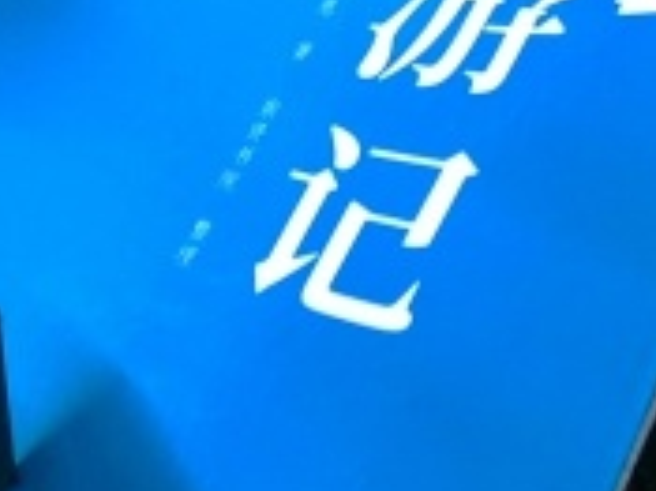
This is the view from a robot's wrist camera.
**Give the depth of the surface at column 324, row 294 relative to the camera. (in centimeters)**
9.4

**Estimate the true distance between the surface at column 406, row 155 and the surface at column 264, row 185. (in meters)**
0.018

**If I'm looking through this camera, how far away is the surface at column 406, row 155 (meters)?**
0.099

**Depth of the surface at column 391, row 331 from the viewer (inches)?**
3.5

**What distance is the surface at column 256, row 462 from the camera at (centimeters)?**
8.7

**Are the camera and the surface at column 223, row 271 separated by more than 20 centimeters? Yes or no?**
no

